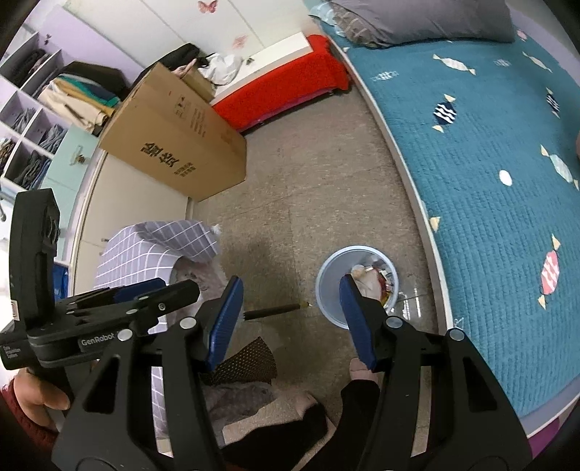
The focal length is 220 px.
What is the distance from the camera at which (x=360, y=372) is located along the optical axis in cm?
67.8

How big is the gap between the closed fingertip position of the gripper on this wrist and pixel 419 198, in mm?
456

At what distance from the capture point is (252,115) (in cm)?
126.6

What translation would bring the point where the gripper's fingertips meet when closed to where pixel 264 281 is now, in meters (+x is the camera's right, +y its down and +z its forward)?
(-0.133, 0.243, 0.912)

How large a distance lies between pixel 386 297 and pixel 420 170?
18.26 inches

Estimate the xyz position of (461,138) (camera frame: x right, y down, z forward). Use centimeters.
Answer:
(43.5, -21.8, 41.8)

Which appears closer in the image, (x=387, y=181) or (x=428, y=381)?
(x=428, y=381)

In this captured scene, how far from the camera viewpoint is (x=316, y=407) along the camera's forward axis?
0.69 metres

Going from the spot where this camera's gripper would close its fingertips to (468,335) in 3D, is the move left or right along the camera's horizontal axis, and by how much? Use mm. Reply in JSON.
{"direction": "right", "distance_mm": 346}

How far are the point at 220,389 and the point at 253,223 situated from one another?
851mm

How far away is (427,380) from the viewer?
22.49 inches

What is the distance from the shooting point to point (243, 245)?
117.1 centimetres

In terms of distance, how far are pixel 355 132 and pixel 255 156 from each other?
0.64 meters

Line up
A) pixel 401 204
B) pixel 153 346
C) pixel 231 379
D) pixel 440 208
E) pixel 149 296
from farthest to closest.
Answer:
pixel 401 204, pixel 231 379, pixel 440 208, pixel 149 296, pixel 153 346

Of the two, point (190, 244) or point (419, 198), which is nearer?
point (419, 198)

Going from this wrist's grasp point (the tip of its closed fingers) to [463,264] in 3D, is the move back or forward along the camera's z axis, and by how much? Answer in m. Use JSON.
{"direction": "forward", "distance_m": 0.218}

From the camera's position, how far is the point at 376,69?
612 millimetres

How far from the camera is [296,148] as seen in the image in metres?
1.23

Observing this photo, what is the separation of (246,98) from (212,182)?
1.812 ft

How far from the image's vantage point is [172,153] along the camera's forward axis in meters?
1.02

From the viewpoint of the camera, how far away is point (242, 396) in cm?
53.2

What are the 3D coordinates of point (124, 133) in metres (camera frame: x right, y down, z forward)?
(-0.804, -0.430, 0.787)

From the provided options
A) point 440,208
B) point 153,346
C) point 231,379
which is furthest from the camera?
point 231,379

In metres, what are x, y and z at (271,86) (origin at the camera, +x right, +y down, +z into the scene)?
(-0.116, -0.774, 1.096)

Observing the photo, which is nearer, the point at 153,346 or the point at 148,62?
the point at 153,346

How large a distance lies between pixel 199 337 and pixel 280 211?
3.508ft

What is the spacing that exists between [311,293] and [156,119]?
41.03 inches
